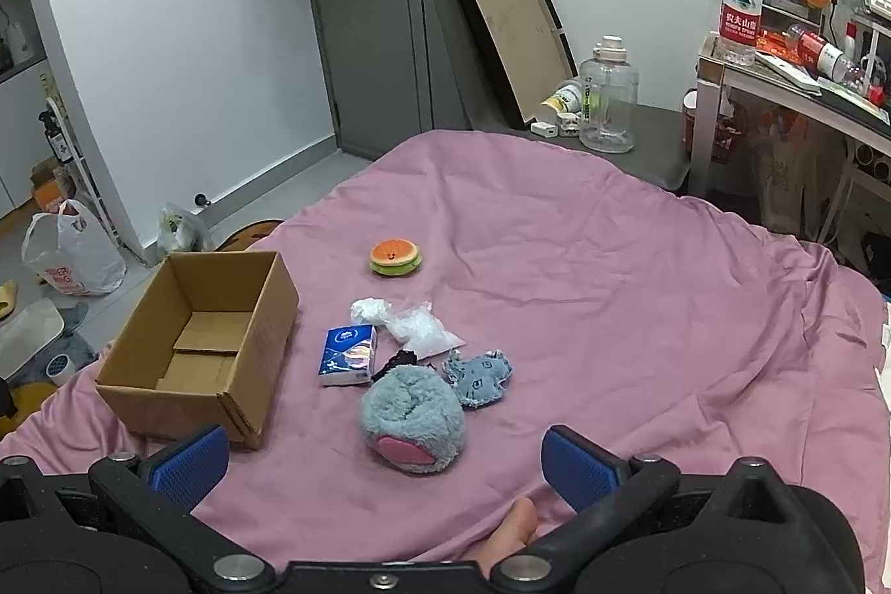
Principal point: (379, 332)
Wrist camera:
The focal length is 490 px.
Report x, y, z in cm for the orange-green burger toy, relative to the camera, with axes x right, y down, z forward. [1.4, -6.1, 59.1]
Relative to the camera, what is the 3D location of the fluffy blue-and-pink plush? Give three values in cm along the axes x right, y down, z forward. [2.2, 9.3, 37.1]
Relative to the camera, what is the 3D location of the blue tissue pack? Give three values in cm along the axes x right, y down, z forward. [-3.4, 4.8, 49.2]
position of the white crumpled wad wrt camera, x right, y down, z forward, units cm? [-1.4, 0.3, 52.4]
